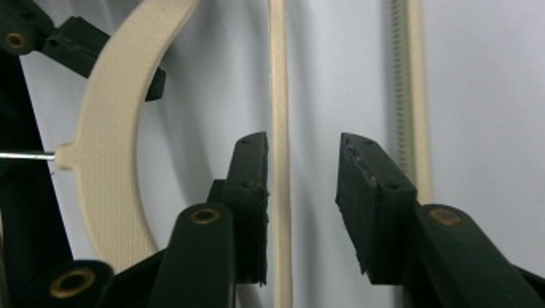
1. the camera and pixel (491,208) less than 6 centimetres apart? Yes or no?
No
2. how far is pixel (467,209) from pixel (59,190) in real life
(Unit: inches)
7 inches
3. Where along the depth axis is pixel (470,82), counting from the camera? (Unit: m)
0.14 metres
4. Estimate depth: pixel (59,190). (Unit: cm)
17 centimetres
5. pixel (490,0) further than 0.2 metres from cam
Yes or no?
No
